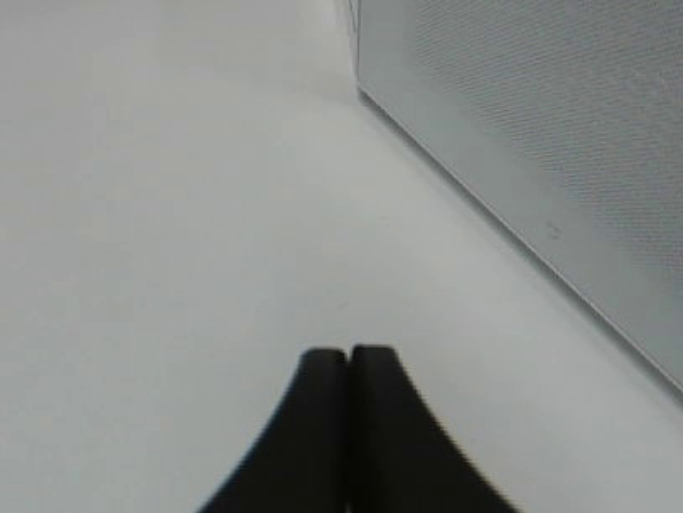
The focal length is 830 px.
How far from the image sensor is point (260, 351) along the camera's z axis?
41.1 centimetres

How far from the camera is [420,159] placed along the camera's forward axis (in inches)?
19.41

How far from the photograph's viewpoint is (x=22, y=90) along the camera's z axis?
53.3 cm

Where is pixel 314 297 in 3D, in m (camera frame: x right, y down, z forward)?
(-0.014, 0.021, 0.431)

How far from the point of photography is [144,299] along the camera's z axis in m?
0.430

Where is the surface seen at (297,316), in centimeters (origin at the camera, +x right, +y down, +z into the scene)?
(-2.2, 3.0, 42.3)

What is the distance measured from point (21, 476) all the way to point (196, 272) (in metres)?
0.127

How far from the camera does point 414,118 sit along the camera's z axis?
1.613 feet

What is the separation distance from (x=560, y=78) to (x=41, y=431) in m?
0.282

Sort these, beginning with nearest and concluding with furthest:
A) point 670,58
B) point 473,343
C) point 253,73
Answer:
1. point 670,58
2. point 473,343
3. point 253,73

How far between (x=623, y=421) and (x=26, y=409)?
273 mm

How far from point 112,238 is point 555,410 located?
0.809 feet

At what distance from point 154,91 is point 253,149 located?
0.086 m

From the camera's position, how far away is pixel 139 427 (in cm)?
38.6

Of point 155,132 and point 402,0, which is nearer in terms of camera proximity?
point 402,0

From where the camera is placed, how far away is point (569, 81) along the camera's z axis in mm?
363

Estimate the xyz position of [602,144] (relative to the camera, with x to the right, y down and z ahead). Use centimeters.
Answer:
(11.5, -4.9, 36.3)

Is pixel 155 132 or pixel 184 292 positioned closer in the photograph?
pixel 184 292

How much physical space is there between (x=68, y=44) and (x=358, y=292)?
28.7 centimetres

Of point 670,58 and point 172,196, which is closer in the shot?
point 670,58

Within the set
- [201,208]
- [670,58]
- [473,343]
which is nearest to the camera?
[670,58]

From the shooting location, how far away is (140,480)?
1.217 feet

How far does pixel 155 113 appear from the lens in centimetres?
51.9
